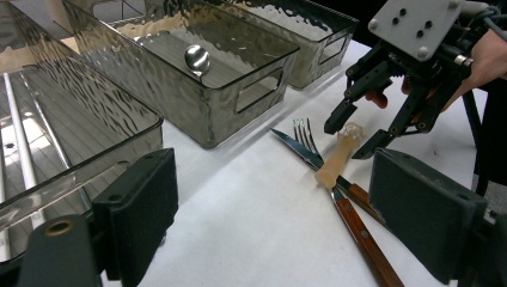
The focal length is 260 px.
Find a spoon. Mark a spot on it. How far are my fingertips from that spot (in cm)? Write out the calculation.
Where the fingertips would meet: at (275, 160), depth ≈ 11.4 cm
Spoon: at (196, 53), depth ≈ 36.0 cm
Ahead = object depth - fingertip depth = 36.0 - 11.4 = 24.6 cm
Right of the fingertips ≈ -8.8 cm
Down from the fingertips ≈ -13.3 cm
Distance = sqrt(ahead^2 + right^2 + down^2) = sqrt(24.6^2 + (-8.8)^2 + (-13.3)^2) = 29.3 cm
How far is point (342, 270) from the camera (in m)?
0.205
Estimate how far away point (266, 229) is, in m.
0.221
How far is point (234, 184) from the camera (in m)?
0.248
